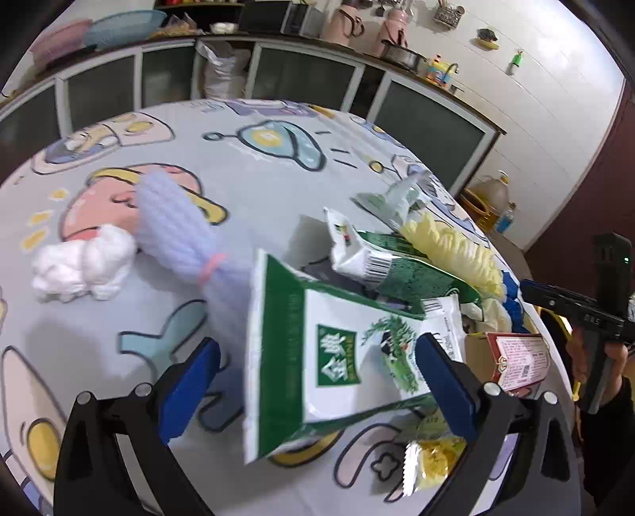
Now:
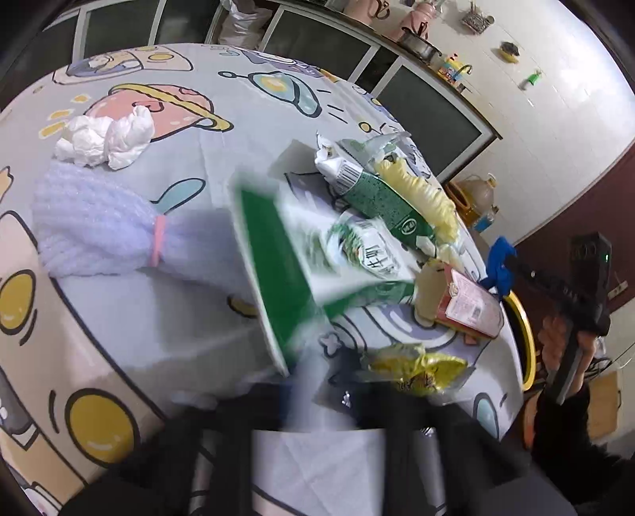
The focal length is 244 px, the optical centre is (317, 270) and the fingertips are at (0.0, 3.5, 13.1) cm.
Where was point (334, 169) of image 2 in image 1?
[359, 268]
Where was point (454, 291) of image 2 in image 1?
[503, 365]
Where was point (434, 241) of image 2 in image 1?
[479, 303]
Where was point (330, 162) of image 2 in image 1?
[352, 261]
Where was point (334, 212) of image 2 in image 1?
[368, 300]
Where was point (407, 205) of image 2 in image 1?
[447, 277]
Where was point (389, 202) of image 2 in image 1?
[428, 280]
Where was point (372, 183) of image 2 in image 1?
[406, 267]
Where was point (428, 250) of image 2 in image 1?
[474, 315]
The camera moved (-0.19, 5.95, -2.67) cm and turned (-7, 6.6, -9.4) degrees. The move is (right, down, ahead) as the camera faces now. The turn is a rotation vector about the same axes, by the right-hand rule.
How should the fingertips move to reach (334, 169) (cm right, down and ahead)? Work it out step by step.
In image 1: (359, 268)
Lens distortion: too large to triangulate
Depth by eye ≈ 17.8 cm
Right of the camera ≈ 1.3 cm
Down from the camera ≈ -7.8 cm
Offset = (right, down, depth) - fingertips = (1.3, -7.8, 17.8) - (0.0, 3.5, 13.1) = (1.3, -11.3, 4.7) cm
Is that point where the fingertips would close? no
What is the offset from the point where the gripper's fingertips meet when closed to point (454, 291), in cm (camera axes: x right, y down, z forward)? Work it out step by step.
In image 1: (503, 365)
Lens distortion: too large to triangulate
Depth by eye ≈ 18.7 cm
Right of the camera ≈ 11.8 cm
Down from the camera ≈ 1.8 cm
Offset = (right, down, depth) - fingertips = (11.8, 1.8, 18.7) - (0.0, 3.5, 13.1) = (11.8, -1.7, 5.6) cm
Is that point where the fingertips would close? no
